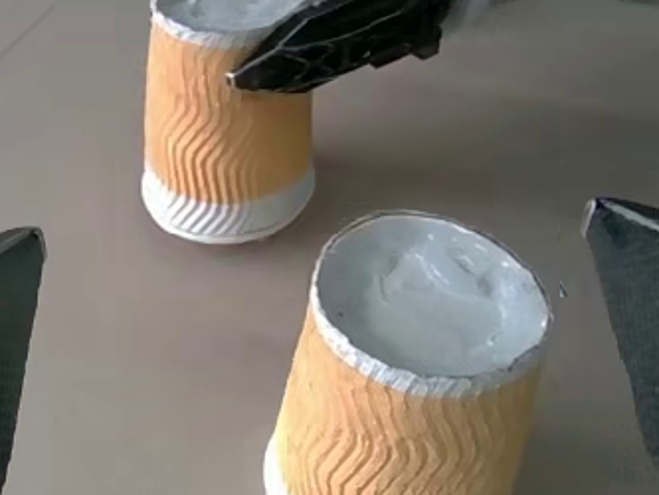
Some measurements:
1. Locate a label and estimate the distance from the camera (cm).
Can't see any label.
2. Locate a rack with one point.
Rack not found.
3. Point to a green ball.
Not in the image.
